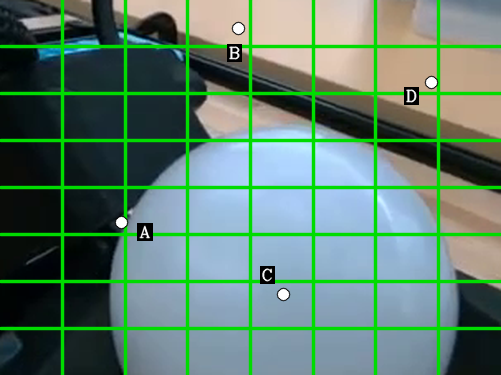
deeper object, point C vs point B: point B
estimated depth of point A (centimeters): 10.2
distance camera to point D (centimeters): 67.2
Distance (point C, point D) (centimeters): 65.2
